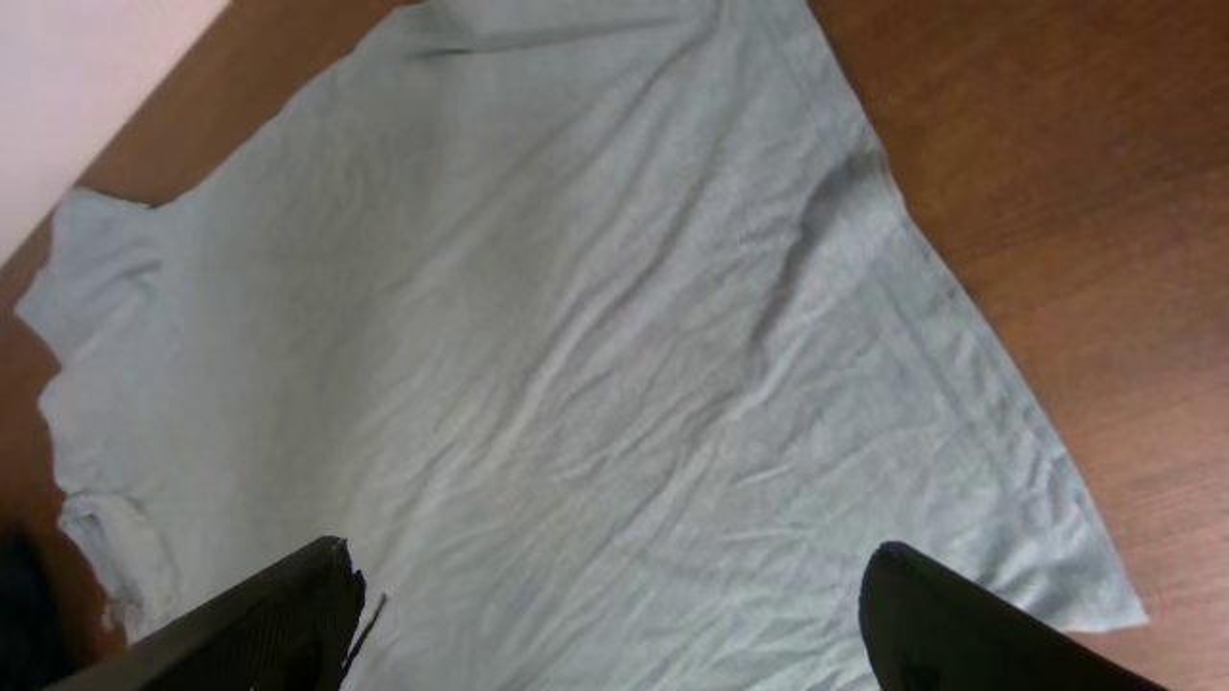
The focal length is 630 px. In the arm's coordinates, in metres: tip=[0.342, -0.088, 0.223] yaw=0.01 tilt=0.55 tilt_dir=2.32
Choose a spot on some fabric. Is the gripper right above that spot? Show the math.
Fabric: pixel (544, 333)
Spot straight below the gripper: (789, 400)
Error right in the picture ≈ -0.139 m
Error up in the picture ≈ 0.033 m
Picture right, in the arm's axes = (cos(yaw), sin(yaw)) = (cos(0.01), sin(0.01)) = (1.000, 0.010)
Picture up, in the arm's axes = (-sin(yaw), cos(yaw)) = (-0.010, 1.000)
Move = error right × picture right + error up × picture up = -0.139 × (1.000, 0.010) + 0.033 × (-0.010, 1.000) = (-0.139, 0.032) m
New position = tip + move = (0.342, -0.088) + (-0.139, 0.032) = (0.203, -0.056) m
Distance to move = √((-0.139)² + 0.032²) = 0.143 m
Lined up (within 0.02 m)? 0.143 ≥ 0.02, so no
